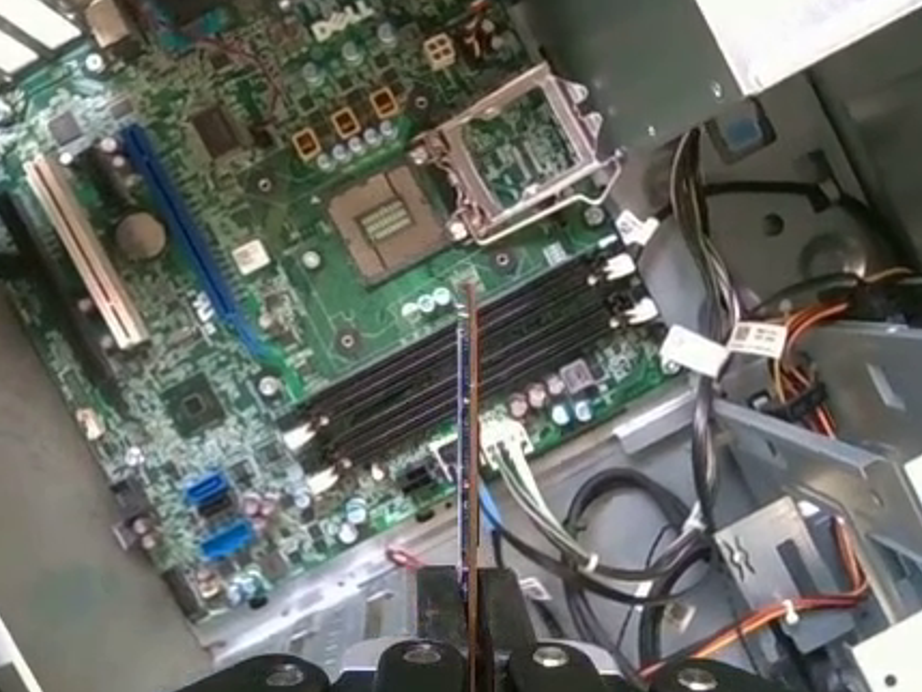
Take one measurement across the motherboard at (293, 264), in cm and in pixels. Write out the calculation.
Physical size ≈ 24.9 cm
Edges: (56, 380), (592, 120)
Size in the image = sqrt((592 - 56)^2 + (380 - 120)^2) = 596 px
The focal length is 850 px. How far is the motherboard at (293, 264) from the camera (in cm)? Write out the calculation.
Depth = focal length * physical size / size in the image = 850 * 24.9 / 596 = 35.5 cm
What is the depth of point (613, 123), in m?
0.325
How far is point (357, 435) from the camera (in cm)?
36.1
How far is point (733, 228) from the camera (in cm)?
37.3
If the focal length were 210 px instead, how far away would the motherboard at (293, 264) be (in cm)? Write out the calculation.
Depth = focal length * physical size / size in the image = 210 * 24.9 / 596 = 8.8 cm
